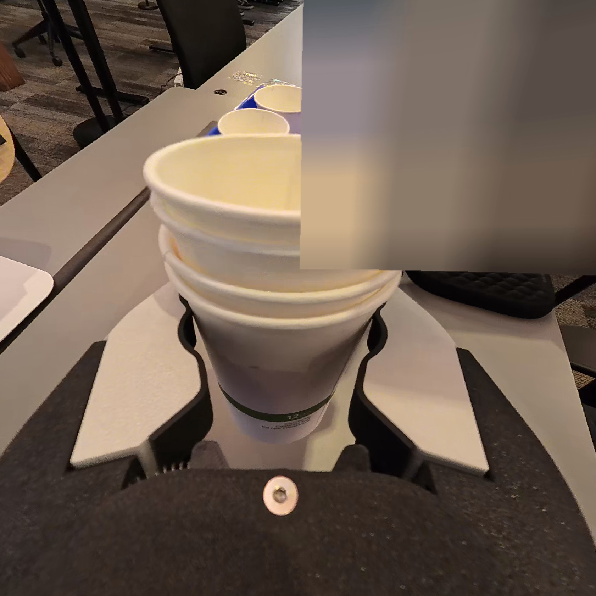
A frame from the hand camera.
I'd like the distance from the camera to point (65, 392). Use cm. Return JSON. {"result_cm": 6.8}
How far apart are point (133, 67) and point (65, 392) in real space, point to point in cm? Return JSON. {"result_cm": 339.1}
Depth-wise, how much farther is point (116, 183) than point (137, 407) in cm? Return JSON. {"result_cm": 37.2}
